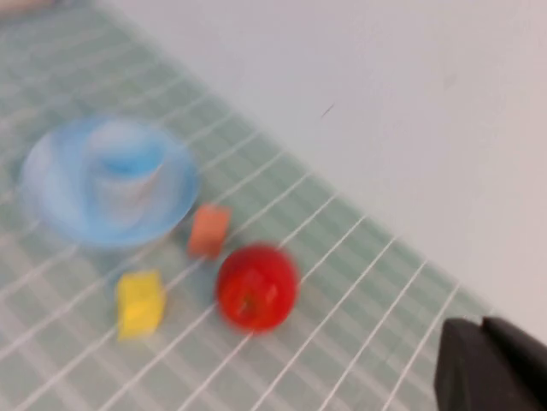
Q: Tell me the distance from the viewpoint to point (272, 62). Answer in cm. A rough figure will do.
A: About 61 centimetres.
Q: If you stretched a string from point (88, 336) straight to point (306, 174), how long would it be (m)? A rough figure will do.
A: About 0.31 metres, straight-line.
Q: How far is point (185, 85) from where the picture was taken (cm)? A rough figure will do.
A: Estimated at 66 centimetres.
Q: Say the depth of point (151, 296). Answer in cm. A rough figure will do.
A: I'd estimate 44 centimetres.
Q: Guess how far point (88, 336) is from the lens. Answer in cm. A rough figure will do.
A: Maybe 44 centimetres.
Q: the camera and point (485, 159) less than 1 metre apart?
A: yep
